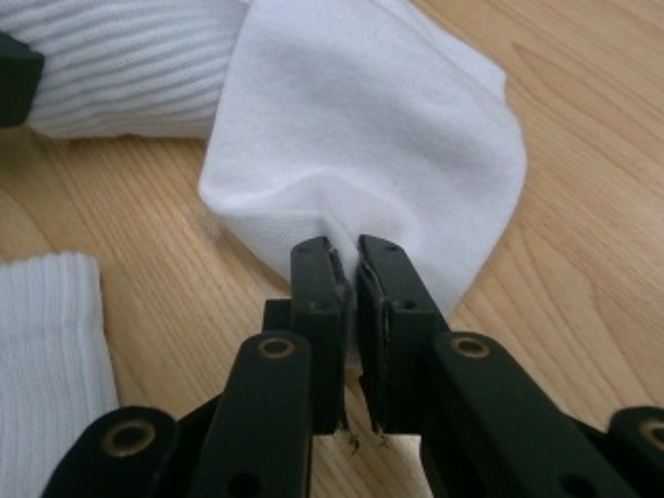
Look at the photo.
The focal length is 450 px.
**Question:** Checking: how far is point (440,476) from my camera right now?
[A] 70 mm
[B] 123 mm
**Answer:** A

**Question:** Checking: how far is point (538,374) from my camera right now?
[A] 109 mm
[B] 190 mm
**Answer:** A

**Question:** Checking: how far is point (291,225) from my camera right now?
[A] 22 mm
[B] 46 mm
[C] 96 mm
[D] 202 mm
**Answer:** C

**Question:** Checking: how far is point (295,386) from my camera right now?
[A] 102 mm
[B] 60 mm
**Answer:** B

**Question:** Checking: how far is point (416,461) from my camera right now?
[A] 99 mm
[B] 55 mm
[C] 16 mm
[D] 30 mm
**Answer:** A

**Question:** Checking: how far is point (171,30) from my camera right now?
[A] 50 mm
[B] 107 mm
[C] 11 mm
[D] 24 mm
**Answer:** B

